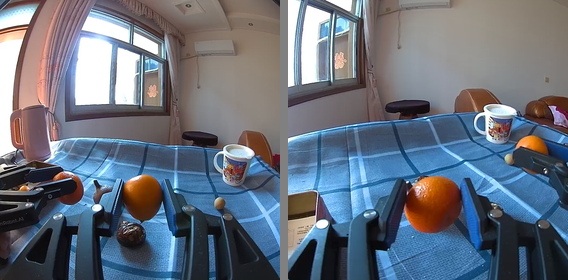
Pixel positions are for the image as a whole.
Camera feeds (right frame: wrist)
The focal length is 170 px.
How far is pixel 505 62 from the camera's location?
7.086 feet

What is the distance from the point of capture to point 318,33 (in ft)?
3.807

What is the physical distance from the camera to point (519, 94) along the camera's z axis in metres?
2.315

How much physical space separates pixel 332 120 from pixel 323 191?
1.571 m

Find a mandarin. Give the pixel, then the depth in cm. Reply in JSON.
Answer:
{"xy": [433, 204], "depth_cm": 10.3}

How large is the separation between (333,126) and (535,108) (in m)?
2.737

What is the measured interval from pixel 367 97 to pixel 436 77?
3.584ft

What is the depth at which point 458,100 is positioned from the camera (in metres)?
1.922

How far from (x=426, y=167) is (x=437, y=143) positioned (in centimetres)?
11.7

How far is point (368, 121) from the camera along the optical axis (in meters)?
2.389

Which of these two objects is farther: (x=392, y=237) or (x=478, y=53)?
(x=478, y=53)

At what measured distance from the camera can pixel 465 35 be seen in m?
2.091

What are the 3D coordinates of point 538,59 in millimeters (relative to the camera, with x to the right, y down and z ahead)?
(1845, -1362, 2034)

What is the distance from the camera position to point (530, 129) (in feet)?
1.440

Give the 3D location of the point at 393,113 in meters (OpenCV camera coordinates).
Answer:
(-0.521, -0.397, 2.452)

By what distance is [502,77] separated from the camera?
225.4cm

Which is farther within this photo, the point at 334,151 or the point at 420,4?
the point at 420,4

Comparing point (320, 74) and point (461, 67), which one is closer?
point (320, 74)
